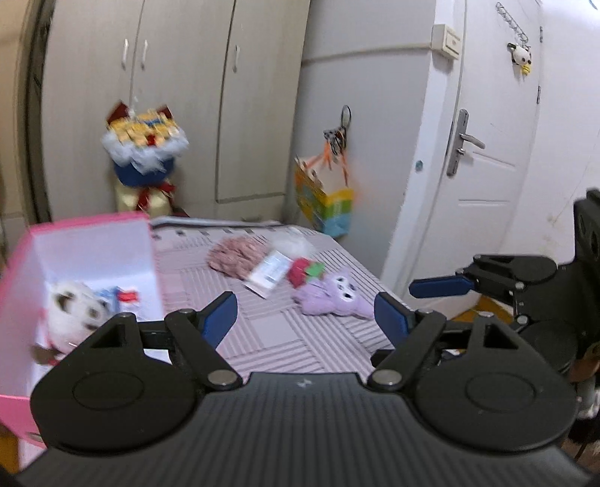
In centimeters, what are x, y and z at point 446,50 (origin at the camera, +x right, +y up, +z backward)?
(38.3, 48.4, -55.7)

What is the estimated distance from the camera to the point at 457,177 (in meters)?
0.84

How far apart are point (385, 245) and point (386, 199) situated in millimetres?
144

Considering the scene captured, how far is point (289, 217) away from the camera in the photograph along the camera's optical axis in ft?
4.50

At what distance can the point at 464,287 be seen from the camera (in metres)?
0.20

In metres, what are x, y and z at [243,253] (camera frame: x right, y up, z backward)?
(-0.099, -0.038, -0.467)

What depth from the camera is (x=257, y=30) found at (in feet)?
2.94

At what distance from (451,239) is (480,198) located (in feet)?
0.72

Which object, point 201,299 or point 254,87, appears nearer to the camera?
point 201,299

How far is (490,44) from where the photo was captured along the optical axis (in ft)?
2.14

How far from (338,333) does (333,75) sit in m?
0.97

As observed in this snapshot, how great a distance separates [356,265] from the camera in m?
0.56

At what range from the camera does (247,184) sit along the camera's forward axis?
3.930 ft

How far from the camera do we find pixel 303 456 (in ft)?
0.12

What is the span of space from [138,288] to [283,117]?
39.09 inches

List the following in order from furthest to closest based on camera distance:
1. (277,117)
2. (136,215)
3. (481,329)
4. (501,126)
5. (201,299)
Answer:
(277,117) → (501,126) → (201,299) → (136,215) → (481,329)

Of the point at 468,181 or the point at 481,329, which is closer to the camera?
the point at 481,329
